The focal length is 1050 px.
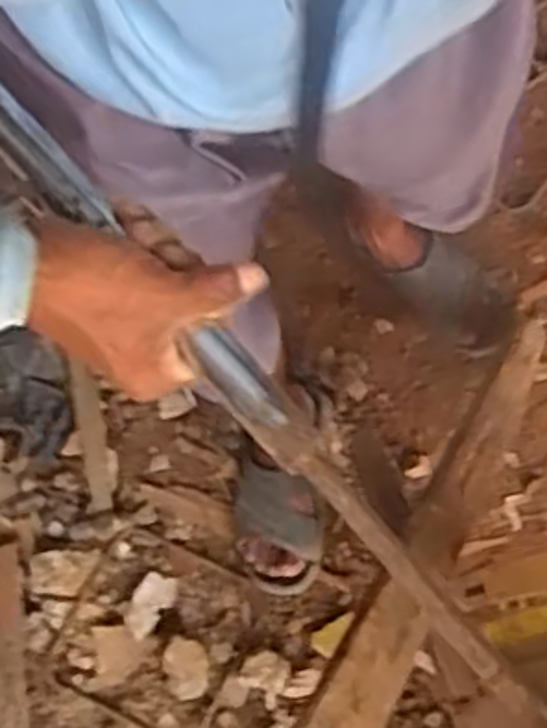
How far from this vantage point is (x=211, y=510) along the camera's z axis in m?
1.356

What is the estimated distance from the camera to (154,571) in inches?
52.05

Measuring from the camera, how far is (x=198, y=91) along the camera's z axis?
2.032 ft

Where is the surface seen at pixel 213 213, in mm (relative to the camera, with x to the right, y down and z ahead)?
(-40, -105, 752)

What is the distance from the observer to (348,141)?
74.7 centimetres

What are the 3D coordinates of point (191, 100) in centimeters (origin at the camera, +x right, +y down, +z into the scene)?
(-4.6, -15.2, 62.6)

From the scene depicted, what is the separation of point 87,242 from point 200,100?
0.177m

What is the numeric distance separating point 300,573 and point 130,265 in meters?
0.859

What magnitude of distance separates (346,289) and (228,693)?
0.562 metres

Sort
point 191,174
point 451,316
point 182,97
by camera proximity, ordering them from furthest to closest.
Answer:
point 451,316 > point 191,174 > point 182,97

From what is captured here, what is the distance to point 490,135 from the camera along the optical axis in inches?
32.19

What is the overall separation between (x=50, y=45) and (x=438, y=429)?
2.830 feet

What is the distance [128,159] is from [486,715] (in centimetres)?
41.7

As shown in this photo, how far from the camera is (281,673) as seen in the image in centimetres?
124.0

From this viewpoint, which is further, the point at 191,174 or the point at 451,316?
the point at 451,316

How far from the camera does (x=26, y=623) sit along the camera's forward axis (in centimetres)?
130.9

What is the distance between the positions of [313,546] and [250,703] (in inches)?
7.93

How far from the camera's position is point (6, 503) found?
137.9cm

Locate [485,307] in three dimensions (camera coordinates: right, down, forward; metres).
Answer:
(0.287, -0.076, 1.403)

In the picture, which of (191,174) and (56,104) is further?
(191,174)

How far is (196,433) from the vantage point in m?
1.395

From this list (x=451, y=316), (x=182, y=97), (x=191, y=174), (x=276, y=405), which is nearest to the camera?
(x=276, y=405)

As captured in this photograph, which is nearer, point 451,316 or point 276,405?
point 276,405
